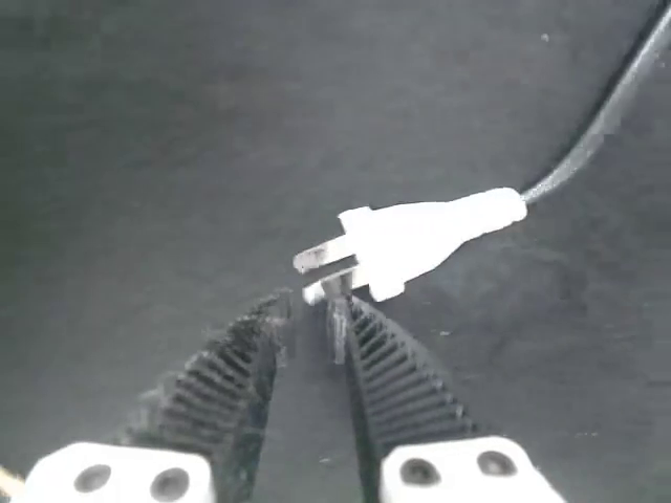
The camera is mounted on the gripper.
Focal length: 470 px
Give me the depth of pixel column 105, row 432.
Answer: about 14.6 cm
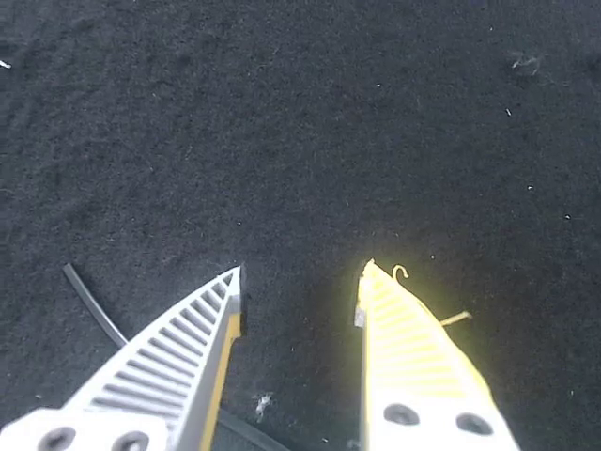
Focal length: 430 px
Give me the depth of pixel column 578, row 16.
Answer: about 27.0 cm
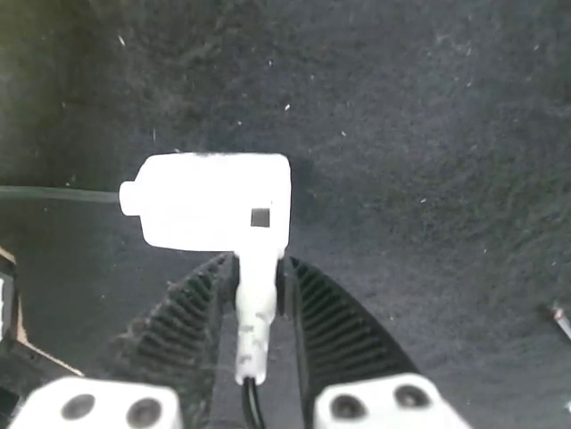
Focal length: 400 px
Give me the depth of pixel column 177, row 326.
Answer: about 9.5 cm
